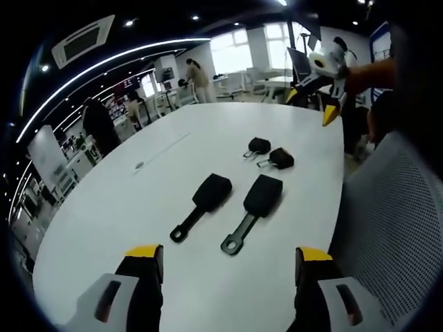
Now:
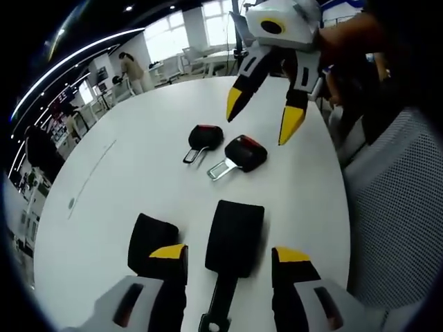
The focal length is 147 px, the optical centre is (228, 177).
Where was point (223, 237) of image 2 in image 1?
[258, 190]
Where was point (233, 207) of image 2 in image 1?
[266, 179]
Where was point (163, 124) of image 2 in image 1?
[230, 131]
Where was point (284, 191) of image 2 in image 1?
[298, 182]
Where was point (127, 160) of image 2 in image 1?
[201, 148]
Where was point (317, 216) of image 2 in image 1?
[316, 200]
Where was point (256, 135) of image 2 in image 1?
[290, 149]
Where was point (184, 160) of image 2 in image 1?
[244, 155]
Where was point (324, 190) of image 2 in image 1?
[325, 188]
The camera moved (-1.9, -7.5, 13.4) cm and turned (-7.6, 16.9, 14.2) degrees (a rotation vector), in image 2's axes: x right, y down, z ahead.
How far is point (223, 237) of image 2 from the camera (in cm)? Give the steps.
Same point in image 1: (258, 190)
Lens distortion: small
Corrected for the turn = (258, 190) rotated by (7.6, -16.9, -14.2) degrees = (214, 168)
Disparity in y = 168 - 237 = -69 px
Pixels from centre = 168 - 177 = -9 px
Depth = (focal length * move down - pixels from centre * move ahead) / disparity = (147 * (-7.5) - (-9) * 13.4) / (-69) = (-1102.5 - (-120.6)) / (-69) = -981.9 / (-69) = 14.2 cm
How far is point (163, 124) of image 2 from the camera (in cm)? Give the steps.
Same point in image 1: (230, 131)
Lens distortion: too large to triangulate
Depth by eye ~ 33.6 cm
